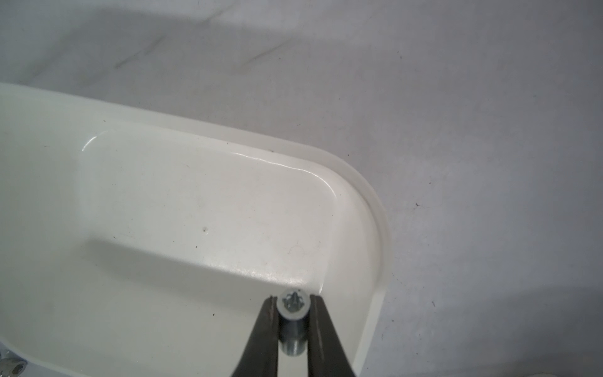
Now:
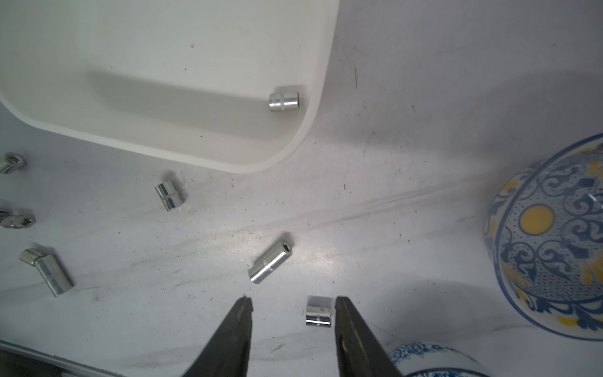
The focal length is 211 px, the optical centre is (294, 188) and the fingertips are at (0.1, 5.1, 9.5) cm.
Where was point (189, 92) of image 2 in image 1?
[201, 268]
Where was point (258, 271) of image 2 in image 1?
out of view
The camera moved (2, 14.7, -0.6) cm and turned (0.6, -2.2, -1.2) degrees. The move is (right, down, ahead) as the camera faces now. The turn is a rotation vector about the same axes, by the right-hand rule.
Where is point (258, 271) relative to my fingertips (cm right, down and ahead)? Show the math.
In image 1: out of view, so can't triangulate
Depth by eye ~ 20.8 cm
Right of the camera ~ -3.5 cm
Down from the camera ~ 7.6 cm
From the fingertips = (right, down, depth) - fingertips = (-3.5, 7.6, 20.8) - (0.1, 5.1, 9.5) = (-3.6, 2.5, 11.3) cm
Between the fingers? no
